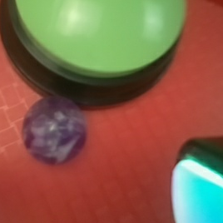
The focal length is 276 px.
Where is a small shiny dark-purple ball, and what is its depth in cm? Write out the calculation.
Position in the image: (56, 130)
Opposite edges: (51, 96), (57, 163)
Span in pixels = sqrt((57 - 51)**2 + (163 - 96)**2) = 67 px
Actual span ~ 2.6 cm
Distance = focal length * actual span / span in pixels = 276 * 2.6 / 67 = 10.7 cm
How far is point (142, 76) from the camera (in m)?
0.113
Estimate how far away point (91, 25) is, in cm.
10.2
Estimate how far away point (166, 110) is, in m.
0.136
